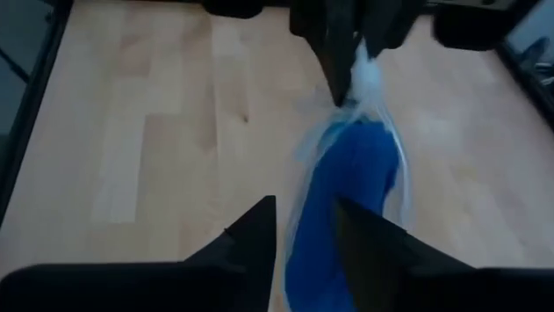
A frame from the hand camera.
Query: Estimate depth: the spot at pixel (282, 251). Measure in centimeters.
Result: roughly 29.3 cm
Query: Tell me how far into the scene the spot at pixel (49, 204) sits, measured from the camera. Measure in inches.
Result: roughly 11.1 in
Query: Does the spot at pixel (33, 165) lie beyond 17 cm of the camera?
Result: yes
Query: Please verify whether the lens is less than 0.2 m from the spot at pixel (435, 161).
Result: no
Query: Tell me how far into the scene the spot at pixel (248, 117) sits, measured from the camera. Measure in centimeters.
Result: roughly 37.2 cm
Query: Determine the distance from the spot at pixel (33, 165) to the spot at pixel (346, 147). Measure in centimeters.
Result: roughly 34.1 cm
